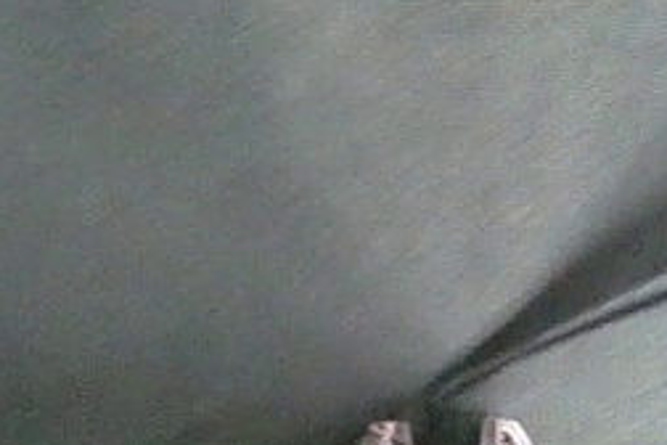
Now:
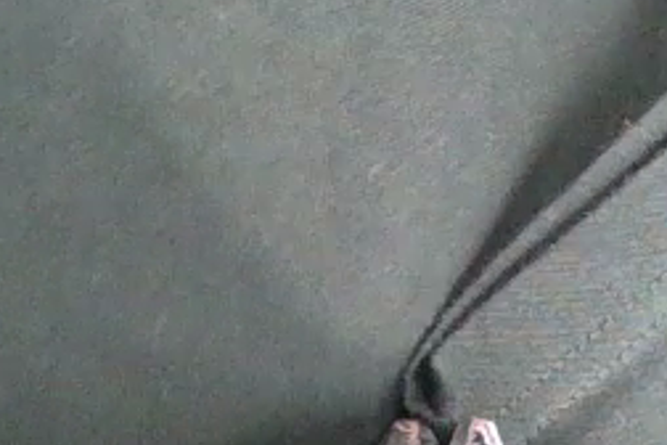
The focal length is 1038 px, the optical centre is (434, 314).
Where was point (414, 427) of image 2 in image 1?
moved
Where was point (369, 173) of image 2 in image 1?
[522, 212]
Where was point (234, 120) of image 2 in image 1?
[436, 133]
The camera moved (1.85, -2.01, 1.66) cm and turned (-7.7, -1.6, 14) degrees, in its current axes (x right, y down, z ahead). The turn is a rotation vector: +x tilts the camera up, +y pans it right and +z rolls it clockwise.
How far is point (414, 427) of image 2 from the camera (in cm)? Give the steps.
Match in image 1: it moved, so can't triangulate
Depth ~ 14.2 cm
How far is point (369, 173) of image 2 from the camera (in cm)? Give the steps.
Match in image 1: (522, 212)
Lens distortion: small
With the camera's turn undone = (522, 212) rotated by (7.7, 1.6, -14) degrees = (508, 47)
Shift in x = 508 - 369 = 139 px
Pixels from centre = 508 - 434 = 74 px
Depth = (focal length * move right - pixels from centre * move ahead) / shift = (1038 * 1.85 - 74 * 1.66) / 139 = (1920.3 - 122.84) / 139 = 1797.46 / 139 = 12.9 cm
